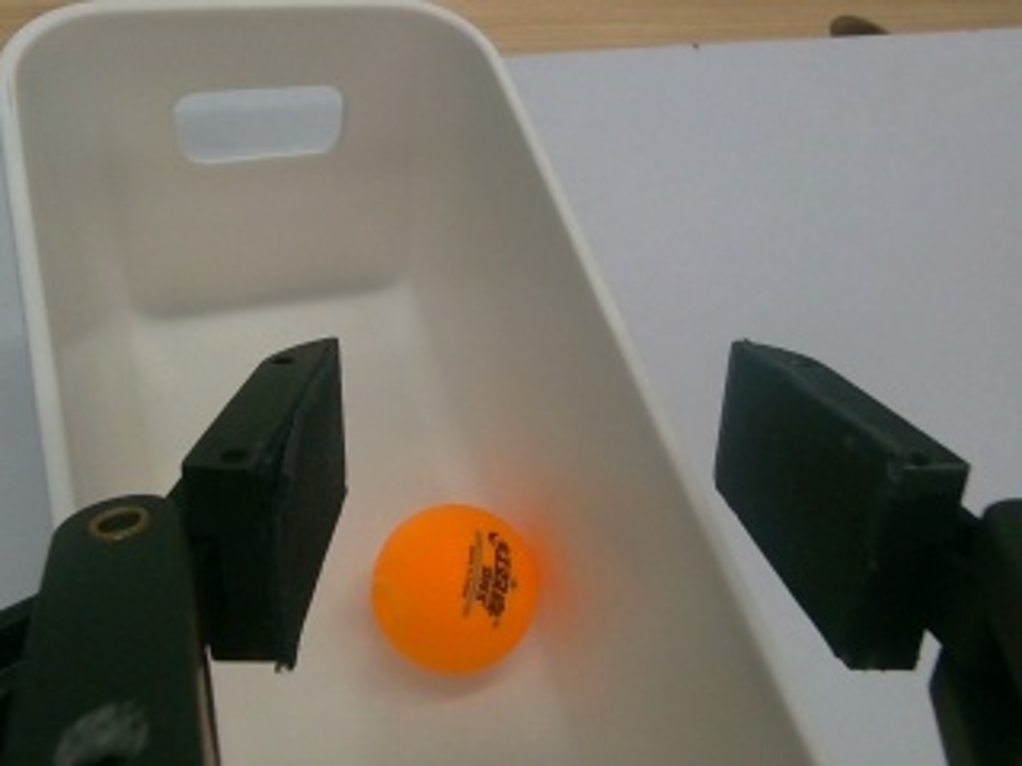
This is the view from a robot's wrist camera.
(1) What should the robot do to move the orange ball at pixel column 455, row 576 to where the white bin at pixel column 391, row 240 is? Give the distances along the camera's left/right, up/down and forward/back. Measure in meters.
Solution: left: 0.020, then up: 0.090, then forward: 0.049
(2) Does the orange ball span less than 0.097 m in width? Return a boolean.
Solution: true
